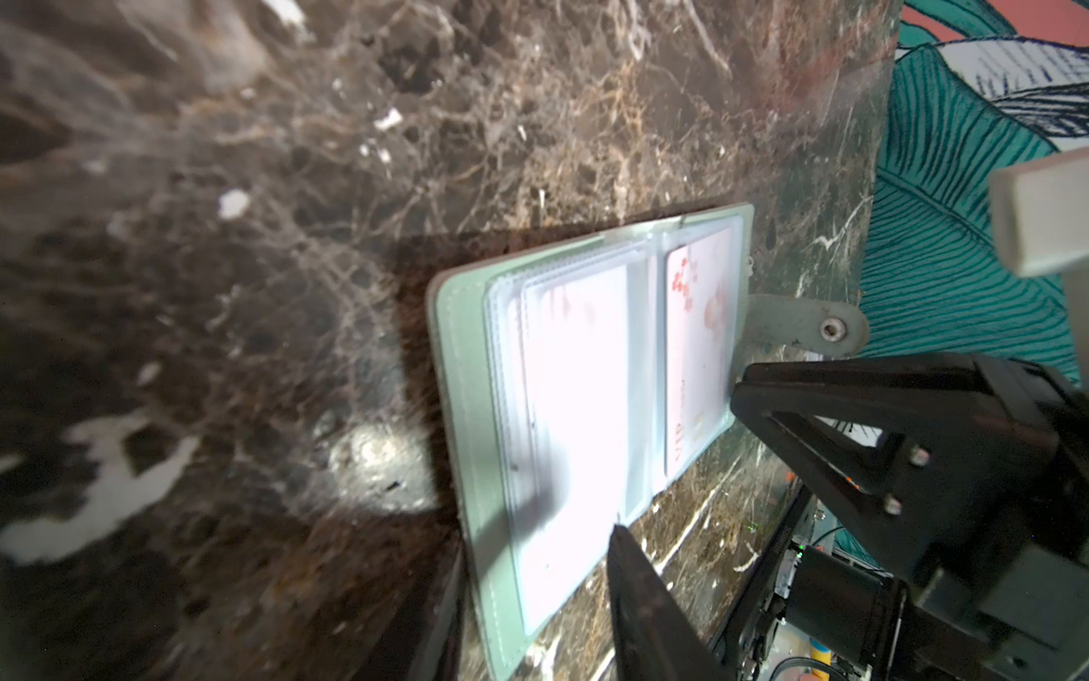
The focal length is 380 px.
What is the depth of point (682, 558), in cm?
20.0
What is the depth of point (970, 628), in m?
0.124
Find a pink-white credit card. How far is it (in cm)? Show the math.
Pixel: (705, 263)
Edges: (693, 457), (705, 237)
Size in pixels = √((705 − 693)² + (457 − 237)²) = 220 px
Real size ≈ 9.3 cm
Distance from the camera = focal length × real size / size in pixels = 380 × 9.3 / 220 = 16.1 cm
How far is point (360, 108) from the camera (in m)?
0.067
